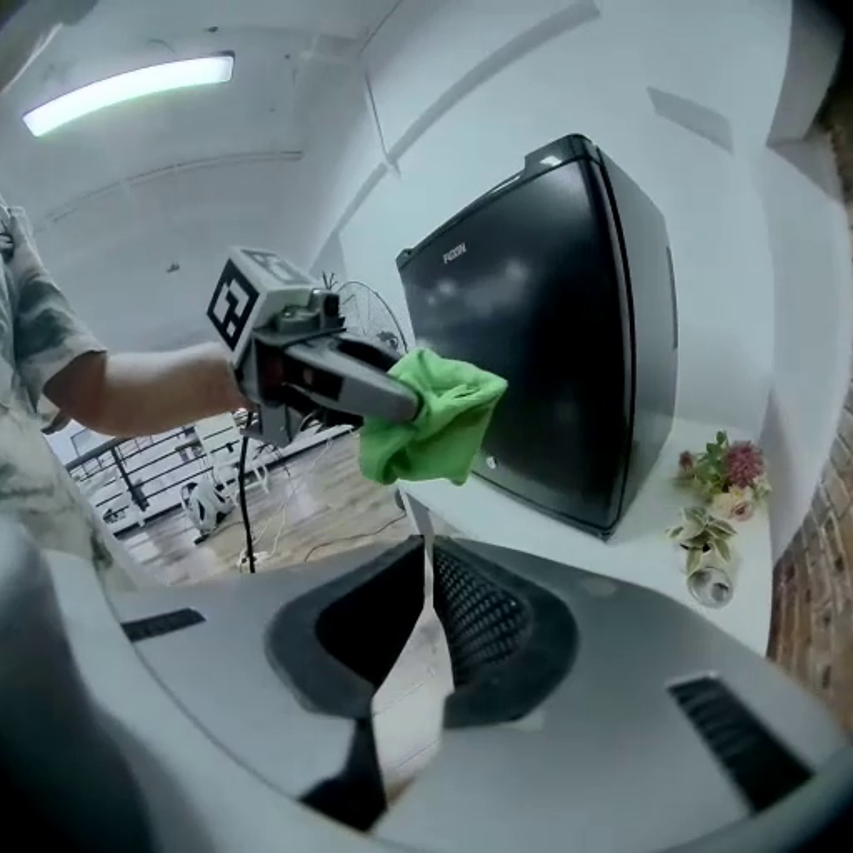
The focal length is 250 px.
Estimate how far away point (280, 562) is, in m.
1.340
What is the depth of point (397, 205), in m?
1.193
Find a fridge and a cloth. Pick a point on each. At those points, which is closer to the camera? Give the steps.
Fridge: at (562, 315), depth ~ 24.3 cm
Cloth: at (437, 424), depth ~ 16.9 cm
Depths: 16.9 < 24.3
Answer: cloth
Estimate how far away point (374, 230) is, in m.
1.445
